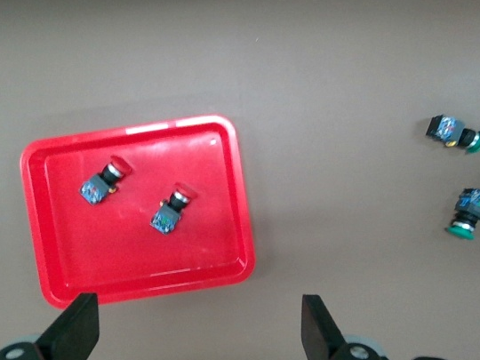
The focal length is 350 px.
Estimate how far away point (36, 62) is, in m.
0.545
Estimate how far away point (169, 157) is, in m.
0.554
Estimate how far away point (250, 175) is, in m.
0.558
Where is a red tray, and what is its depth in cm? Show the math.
Position in the image: (140, 283)
Edge pixels: (30, 228), (246, 196)
Span in the image = √((246 - 30)² + (228 - 196)²) = 218 px
Physical span ≈ 33.6 cm
Distance = focal length · physical span / span in the image = 350 · 33.6 / 218 = 53.9 cm
